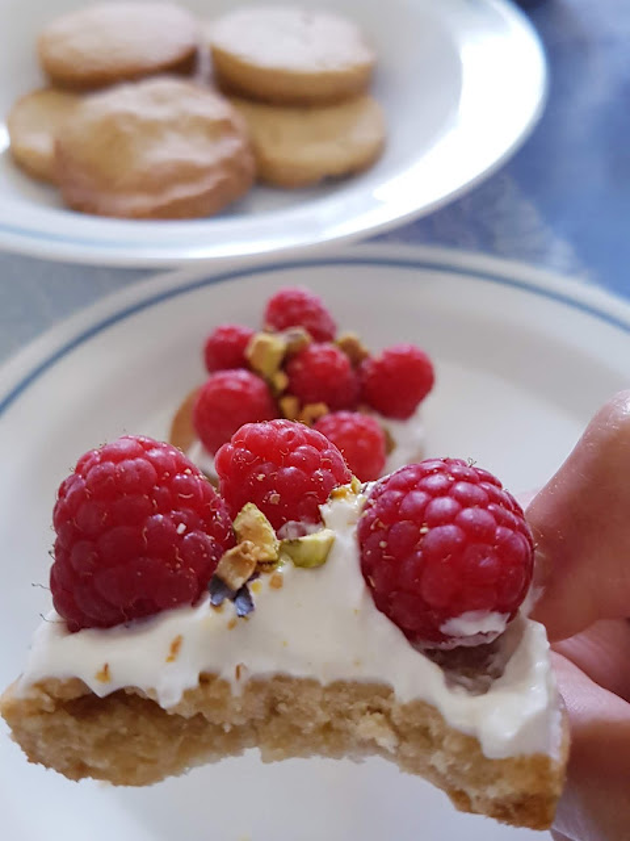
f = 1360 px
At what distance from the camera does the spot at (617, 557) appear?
Approx. 176 mm
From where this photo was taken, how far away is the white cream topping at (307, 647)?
Approx. 148 mm
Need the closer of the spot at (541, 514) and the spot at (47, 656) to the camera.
The spot at (47, 656)
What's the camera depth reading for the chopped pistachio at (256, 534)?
Approx. 149 mm
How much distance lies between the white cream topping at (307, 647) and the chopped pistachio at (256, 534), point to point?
Approx. 13 mm
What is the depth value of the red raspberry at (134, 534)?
Approx. 143 mm
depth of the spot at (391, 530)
Approx. 146 mm
